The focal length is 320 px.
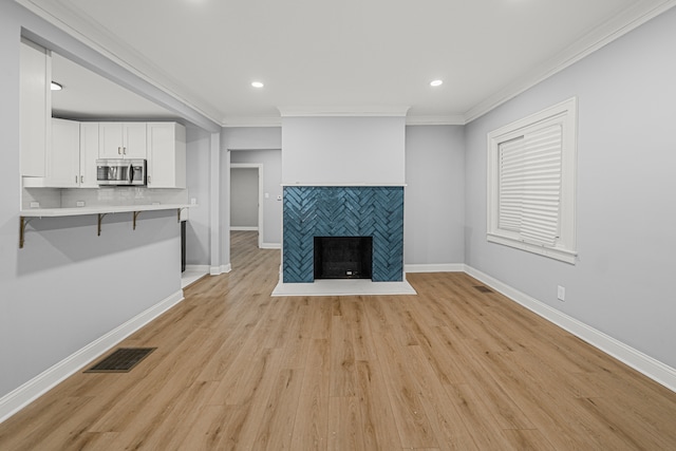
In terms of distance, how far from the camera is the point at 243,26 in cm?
257

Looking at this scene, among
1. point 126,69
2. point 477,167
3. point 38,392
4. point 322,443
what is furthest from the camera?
point 477,167

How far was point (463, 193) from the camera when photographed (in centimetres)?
546

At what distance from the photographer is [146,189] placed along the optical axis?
5.14 m

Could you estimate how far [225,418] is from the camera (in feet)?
6.00

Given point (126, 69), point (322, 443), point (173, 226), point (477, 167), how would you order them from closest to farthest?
1. point (322, 443)
2. point (126, 69)
3. point (173, 226)
4. point (477, 167)

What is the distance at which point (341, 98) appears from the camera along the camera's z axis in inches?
171

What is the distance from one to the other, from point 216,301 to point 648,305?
13.6 ft

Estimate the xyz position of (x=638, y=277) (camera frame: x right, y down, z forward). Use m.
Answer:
(2.23, 0.38, 2.37)

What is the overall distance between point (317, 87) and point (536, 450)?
3867 millimetres

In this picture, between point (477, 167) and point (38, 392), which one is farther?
point (477, 167)

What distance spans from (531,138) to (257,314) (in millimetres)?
3705

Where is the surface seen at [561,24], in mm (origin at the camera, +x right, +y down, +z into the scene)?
(1784, -1602, 2547)

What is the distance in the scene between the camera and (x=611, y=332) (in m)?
2.60

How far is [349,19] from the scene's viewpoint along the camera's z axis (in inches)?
97.2

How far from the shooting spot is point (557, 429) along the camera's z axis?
1731 mm

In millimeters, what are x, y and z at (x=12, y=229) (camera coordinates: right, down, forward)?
(-1936, 25, 1896)

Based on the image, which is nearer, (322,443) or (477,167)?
(322,443)

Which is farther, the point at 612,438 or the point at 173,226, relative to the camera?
the point at 173,226

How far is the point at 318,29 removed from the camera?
2.61 meters

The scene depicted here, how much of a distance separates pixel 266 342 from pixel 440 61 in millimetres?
3197

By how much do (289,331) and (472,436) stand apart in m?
1.85

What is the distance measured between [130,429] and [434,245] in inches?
187
